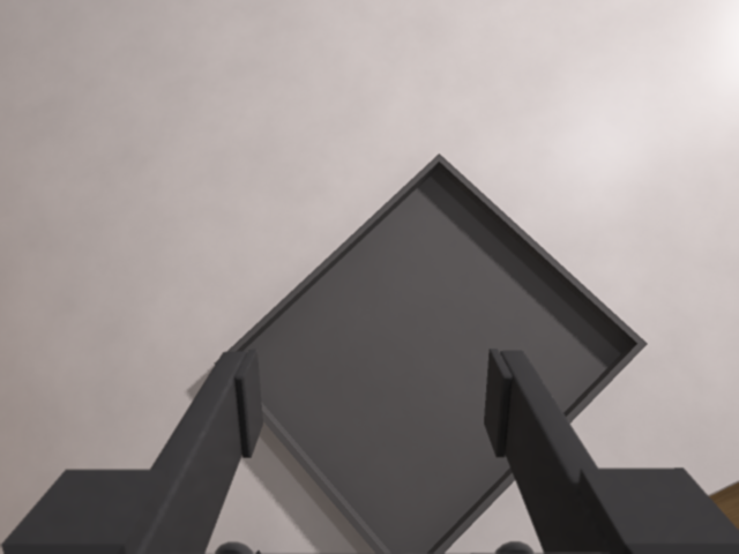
Tell me the distance from the camera to the spot at pixel (x=322, y=347). Give it in centimetres. -> 45.7 cm
Is the tray located at (x=419, y=358) less than 18 cm from the camera? Return a boolean. -> false
Distance from the spot at pixel (x=155, y=192) to the tray located at (x=419, y=358) in centimetres? -> 30.7 cm
The spot at pixel (x=405, y=465): more than 80 cm from the lens or not? Return a boolean. -> false
